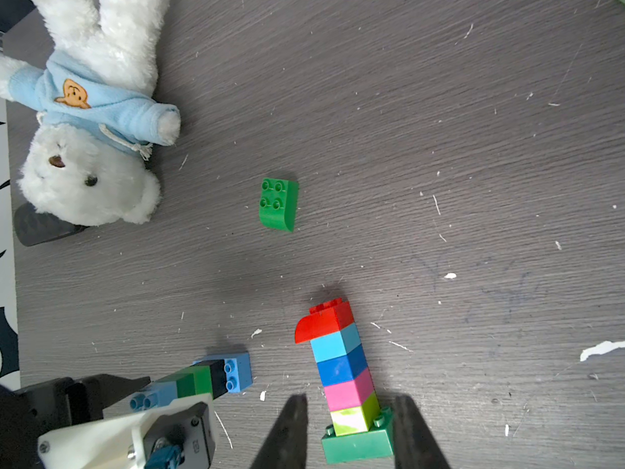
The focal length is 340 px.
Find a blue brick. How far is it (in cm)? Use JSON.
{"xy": [338, 370], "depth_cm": 28.7}
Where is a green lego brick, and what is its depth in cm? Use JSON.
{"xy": [278, 197], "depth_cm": 33.5}
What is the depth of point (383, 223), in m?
0.308
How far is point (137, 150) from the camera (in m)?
0.402
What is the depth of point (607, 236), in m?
0.237
